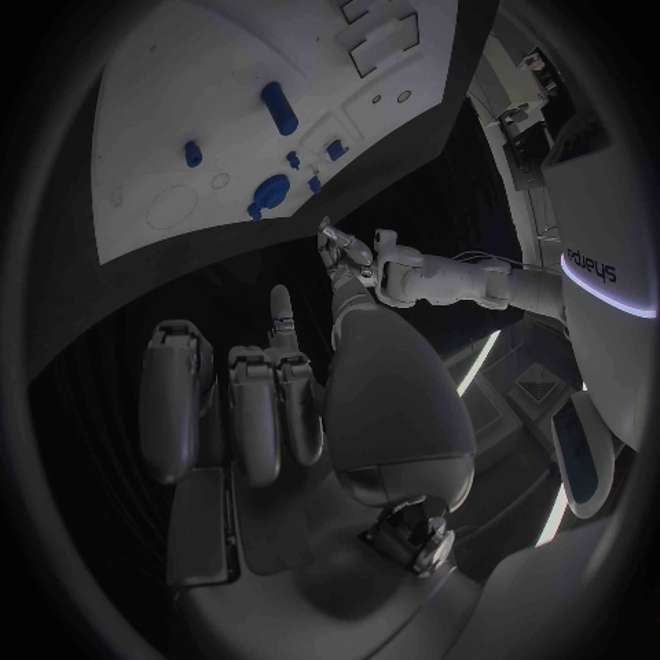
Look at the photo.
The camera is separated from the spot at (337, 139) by 212 millimeters.
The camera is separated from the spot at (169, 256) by 223 millimeters.
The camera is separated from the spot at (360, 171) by 385 millimeters.
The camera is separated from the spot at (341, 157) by 278 millimeters.
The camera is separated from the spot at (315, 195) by 393 millimeters.
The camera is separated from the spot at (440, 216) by 1063 millimeters.
